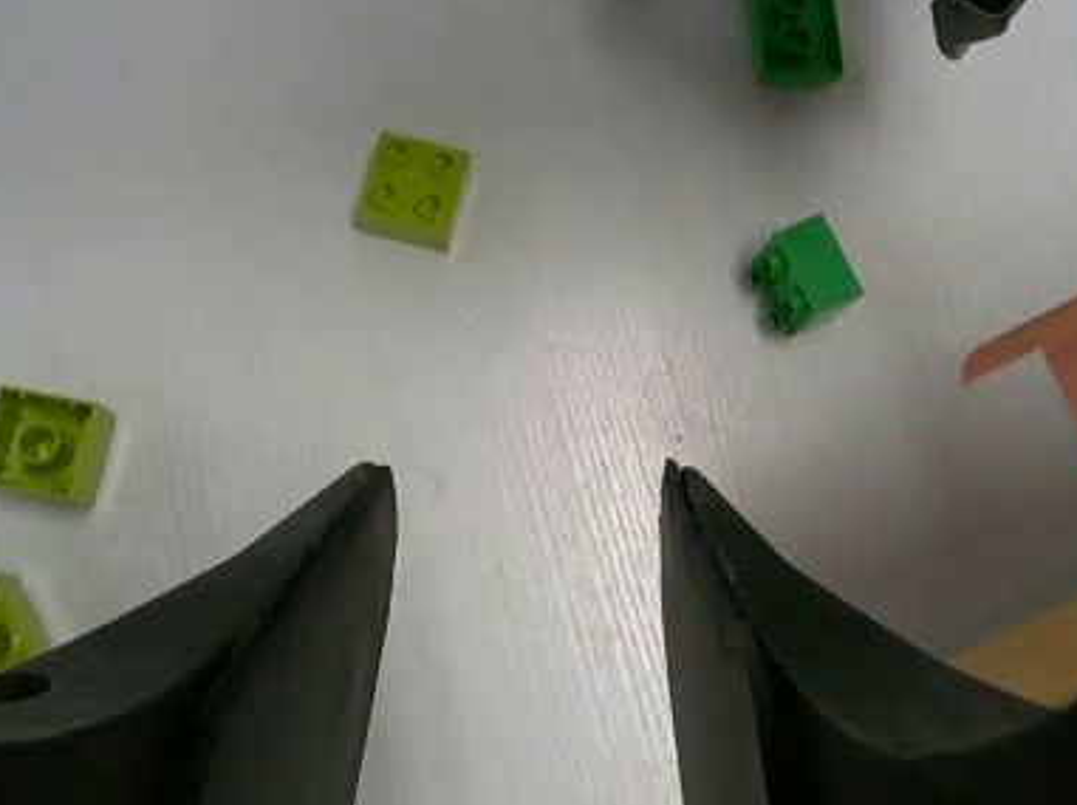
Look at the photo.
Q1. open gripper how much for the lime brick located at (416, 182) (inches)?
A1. 1.2in

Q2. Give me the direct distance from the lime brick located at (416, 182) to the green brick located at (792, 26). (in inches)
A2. 6.1in

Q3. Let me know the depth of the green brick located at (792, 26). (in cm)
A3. 41.3cm

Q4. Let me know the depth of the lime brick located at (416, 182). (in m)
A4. 0.379m

